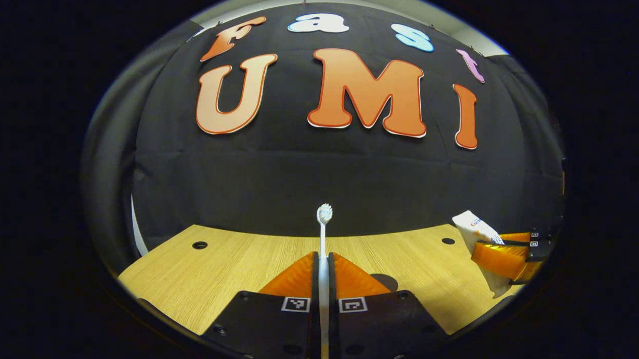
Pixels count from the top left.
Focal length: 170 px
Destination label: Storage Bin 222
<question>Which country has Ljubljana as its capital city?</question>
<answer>Slovenia</answer>
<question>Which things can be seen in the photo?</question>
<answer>The photo shows a toothbrush, two grippers with orange fingers, a wooden table, a white tube-like item, a dark curtain and decorative letters.</answer>
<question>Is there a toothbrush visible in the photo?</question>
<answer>Yes, a toothbrush is visible in the photo.</answer>
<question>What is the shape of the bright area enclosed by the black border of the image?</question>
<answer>Roughly circular</answer>
<question>Measure how far the tabletop @ (233, 259) and point (362, 203) are from each other.</question>
<answer>17.4 inches</answer>
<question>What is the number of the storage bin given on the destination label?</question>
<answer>Bin 222</answer>
<question>How far away from the viewer does point (362, 203) sit?</question>
<answer>20.0 inches</answer>
